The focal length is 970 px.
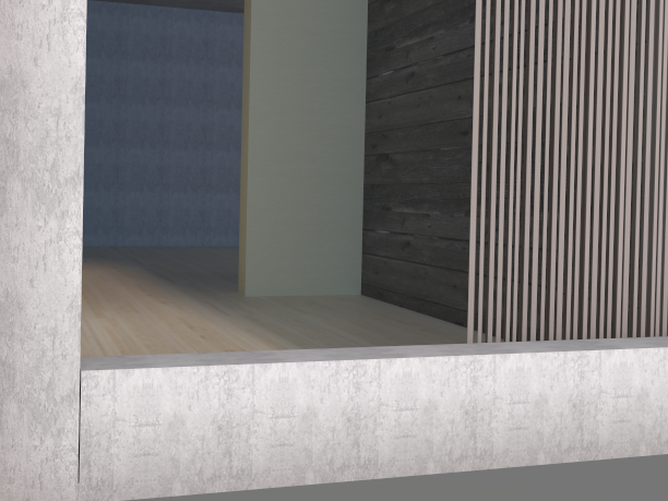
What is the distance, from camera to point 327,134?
6341mm

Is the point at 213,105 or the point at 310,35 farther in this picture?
the point at 213,105

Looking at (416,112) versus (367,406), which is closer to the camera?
(367,406)

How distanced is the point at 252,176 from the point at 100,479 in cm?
403

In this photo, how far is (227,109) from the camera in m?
11.4

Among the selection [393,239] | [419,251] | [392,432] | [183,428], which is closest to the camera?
[183,428]

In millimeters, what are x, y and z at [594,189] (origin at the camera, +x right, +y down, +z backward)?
(794, -186, -2928)

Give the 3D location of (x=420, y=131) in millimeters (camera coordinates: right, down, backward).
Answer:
(501, -687, -5548)

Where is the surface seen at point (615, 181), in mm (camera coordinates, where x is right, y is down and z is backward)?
(862, -211, -2941)

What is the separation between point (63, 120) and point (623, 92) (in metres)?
1.68

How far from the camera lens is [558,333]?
2914 millimetres

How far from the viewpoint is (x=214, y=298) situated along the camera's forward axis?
608 centimetres

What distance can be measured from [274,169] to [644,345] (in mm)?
3745

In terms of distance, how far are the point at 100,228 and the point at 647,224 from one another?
29.0 ft

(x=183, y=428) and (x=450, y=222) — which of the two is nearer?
(x=183, y=428)

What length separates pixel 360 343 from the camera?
14.5 feet

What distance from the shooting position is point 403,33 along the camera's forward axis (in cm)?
580

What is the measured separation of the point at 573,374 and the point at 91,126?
29.9ft

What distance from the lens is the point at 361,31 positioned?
637cm

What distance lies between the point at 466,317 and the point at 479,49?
7.98 feet

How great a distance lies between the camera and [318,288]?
6.39 meters

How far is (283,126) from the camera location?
624 cm

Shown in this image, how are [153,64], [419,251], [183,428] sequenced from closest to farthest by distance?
[183,428] < [419,251] < [153,64]
